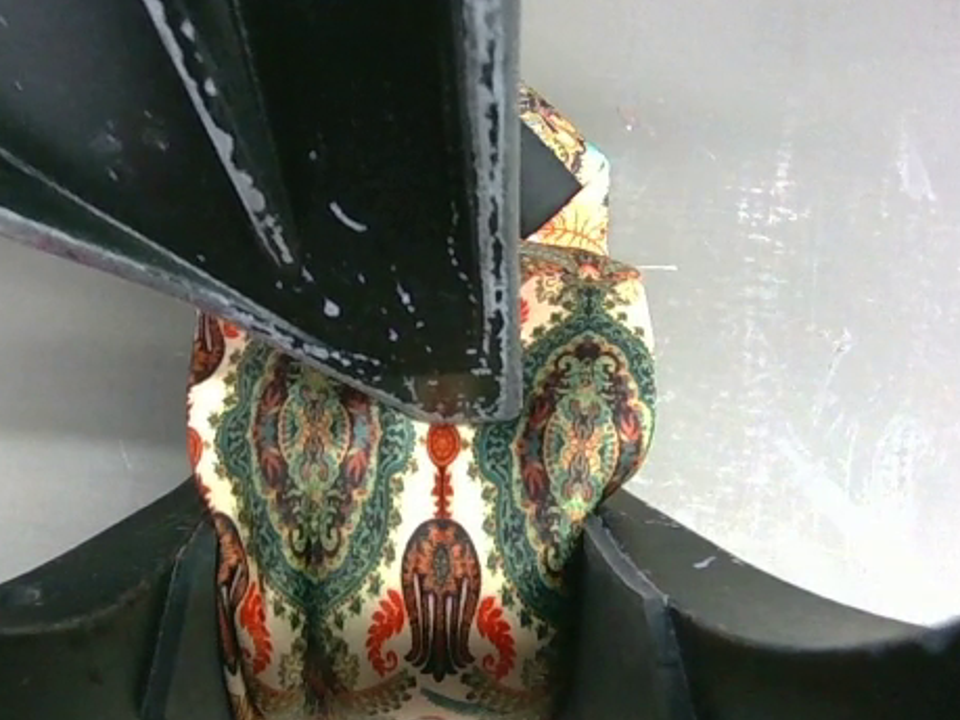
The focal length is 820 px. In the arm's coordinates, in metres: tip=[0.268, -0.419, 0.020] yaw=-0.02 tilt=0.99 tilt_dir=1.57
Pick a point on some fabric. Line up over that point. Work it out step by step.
Fabric: pixel (398, 547)
Where the gripper would land: (402, 445)
Error right in the picture ≈ 0.001 m
Error up in the picture ≈ -0.012 m
Picture right, in the arm's axes = (cos(yaw), sin(yaw)) = (cos(-0.02), sin(-0.02)) = (1.000, -0.020)
Picture up, in the arm's axes = (-sin(yaw), cos(yaw)) = (0.020, 1.000)
Move = error right · picture right + error up · picture up = 0.001 · (1.000, -0.020) + (-0.012) · (0.020, 1.000) = (0.001, -0.012) m
New position = tip + move = (0.268, -0.419) + (0.001, -0.012) = (0.269, -0.431) m
Distance to move = √(0.001² + (-0.012)²) = 0.012 m
Lined up to begin with (within 0.02 m)? 0.012 < 0.02, so yes
